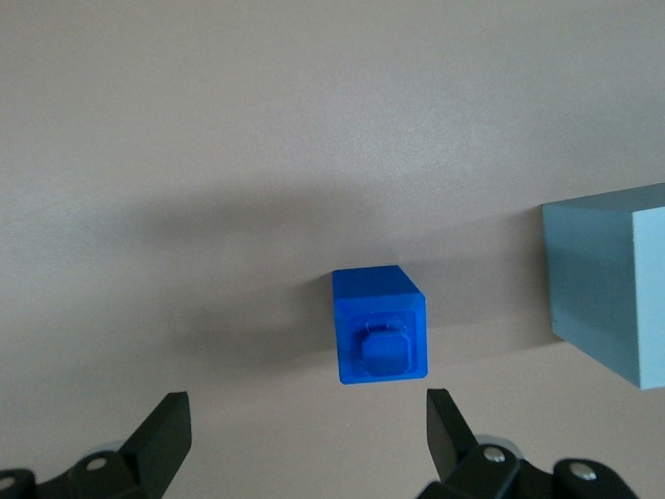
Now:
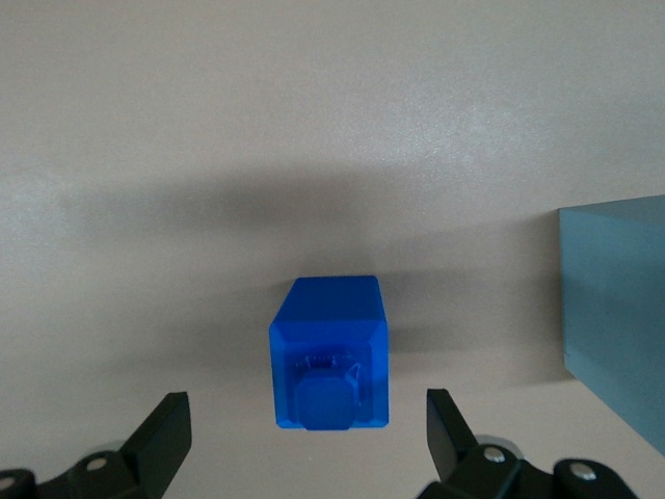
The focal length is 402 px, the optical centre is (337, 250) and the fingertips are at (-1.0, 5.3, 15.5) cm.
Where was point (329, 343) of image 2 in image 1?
[383, 312]
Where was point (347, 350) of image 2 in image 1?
[397, 317]
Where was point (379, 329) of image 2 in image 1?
[419, 299]
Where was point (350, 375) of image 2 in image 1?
[404, 333]
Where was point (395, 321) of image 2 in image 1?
[426, 296]
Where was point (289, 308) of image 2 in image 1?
[344, 289]
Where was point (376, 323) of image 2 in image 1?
[416, 295]
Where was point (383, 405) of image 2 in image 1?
[424, 359]
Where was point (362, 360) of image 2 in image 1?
[408, 323]
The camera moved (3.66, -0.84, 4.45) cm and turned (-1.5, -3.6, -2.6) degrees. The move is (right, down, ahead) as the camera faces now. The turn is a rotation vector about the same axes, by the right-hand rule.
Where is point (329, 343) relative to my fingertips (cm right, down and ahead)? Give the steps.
Match in image 1: (383, 312)
Lens distortion: small
With the camera's turn undone = (383, 312) rotated by (1.5, 3.6, 2.6) degrees = (406, 304)
Disparity in x = 406 - 329 = 77 px
Pixels from centre = 406 - 337 = 69 px
Depth = (focal length × move right - pixels from centre × move ahead) / disparity = (402 × 3.66 - 69 × 4.45) / 77 = (1471.32 - 307.05) / 77 = 1164.27 / 77 = 15.1 cm
Right of the camera = (x - centre x) × depth / focal length = (329 - 337) × 15.1 / 402 = -0.3 cm
Down from the camera = (y - centre y) × depth / focal length = (343 - 250) × 15.1 / 402 = 3.5 cm
From the fingertips = (right, down, depth) - fingertips = (-0.3, 3.5, 15.1) - (-1.0, 5.3, 15.5) = (0.7, -1.8, -0.4) cm
Between the fingers? no
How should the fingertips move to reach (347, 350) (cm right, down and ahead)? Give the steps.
Match in image 1: (397, 317)
Lens distortion: small
With the camera's turn undone = (397, 317) rotated by (1.5, 3.6, 2.6) degrees = (420, 310)
Disparity in x = 420 - 347 = 73 px
Pixels from centre = 420 - 337 = 83 px
Depth = (focal length × move right - pixels from centre × move ahead) / disparity = (402 × 3.66 - 83 × 4.45) / 73 = (1471.32 - 369.35) / 73 = 1101.97 / 73 = 15.1 cm
Right of the camera = (x - centre x) × depth / focal length = (347 - 337) × 15.1 / 402 = 0.4 cm
Down from the camera = (y - centre y) × depth / focal length = (350 - 250) × 15.1 / 402 = 3.8 cm
From the fingertips = (right, down, depth) - fingertips = (0.4, 3.8, 15.1) - (-1.0, 5.3, 15.5) = (1.4, -1.5, -0.4) cm
Between the fingers? maybe
